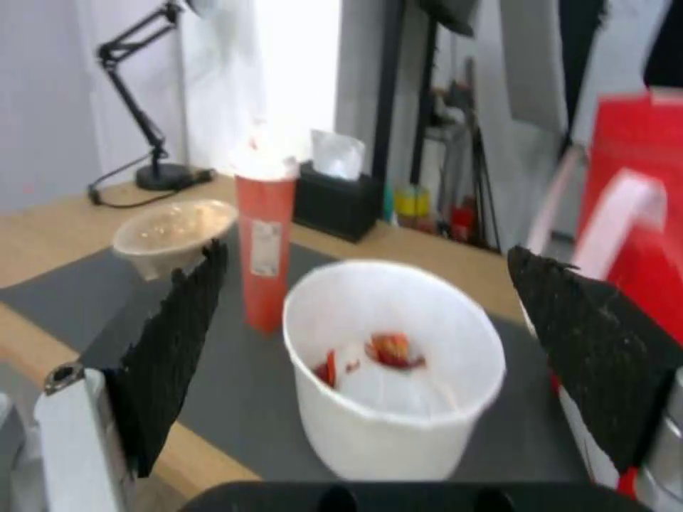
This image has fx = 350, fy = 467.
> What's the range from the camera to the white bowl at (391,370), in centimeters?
46.0 cm
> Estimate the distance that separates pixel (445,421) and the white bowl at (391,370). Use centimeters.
18.3 cm
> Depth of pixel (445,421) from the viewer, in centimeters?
27.8 cm
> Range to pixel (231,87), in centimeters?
100.6 cm
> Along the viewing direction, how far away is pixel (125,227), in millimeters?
554 mm
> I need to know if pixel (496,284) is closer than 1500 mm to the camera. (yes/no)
yes
